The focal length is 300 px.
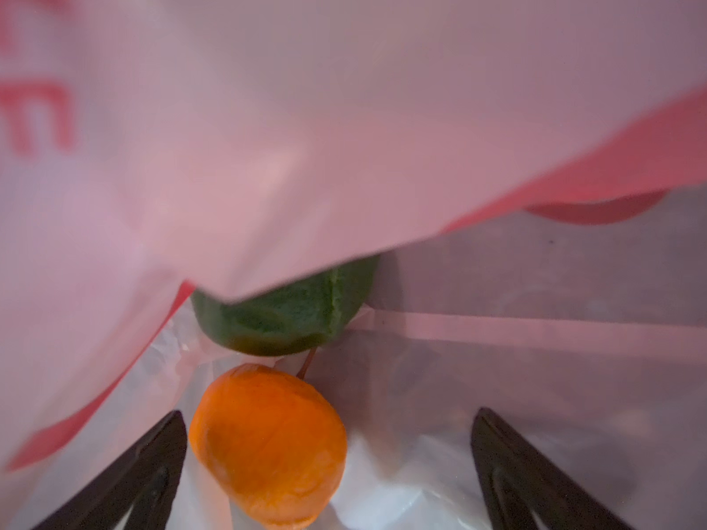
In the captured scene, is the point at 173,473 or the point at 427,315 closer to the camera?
the point at 173,473

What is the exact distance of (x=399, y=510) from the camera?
0.122m

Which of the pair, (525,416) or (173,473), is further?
(525,416)

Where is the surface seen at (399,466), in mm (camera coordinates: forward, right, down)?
(123, 18, 75)

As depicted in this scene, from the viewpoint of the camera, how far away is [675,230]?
97 mm

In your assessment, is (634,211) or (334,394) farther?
(334,394)

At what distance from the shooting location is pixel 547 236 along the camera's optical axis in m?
0.110

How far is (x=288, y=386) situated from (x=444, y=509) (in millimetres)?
71

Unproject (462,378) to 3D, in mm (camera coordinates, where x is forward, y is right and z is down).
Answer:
(117, 40, 39)

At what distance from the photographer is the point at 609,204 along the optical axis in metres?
0.104

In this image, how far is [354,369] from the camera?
135 mm

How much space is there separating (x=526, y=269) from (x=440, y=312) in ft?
0.108

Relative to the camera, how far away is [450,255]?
123 millimetres

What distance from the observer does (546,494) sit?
6.8 cm

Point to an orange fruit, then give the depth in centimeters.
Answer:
[268,450], 9.9 centimeters

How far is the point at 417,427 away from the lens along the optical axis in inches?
4.79

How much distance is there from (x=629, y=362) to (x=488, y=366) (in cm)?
3.8

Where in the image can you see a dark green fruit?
(286, 317)

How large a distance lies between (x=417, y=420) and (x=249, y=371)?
0.223 feet
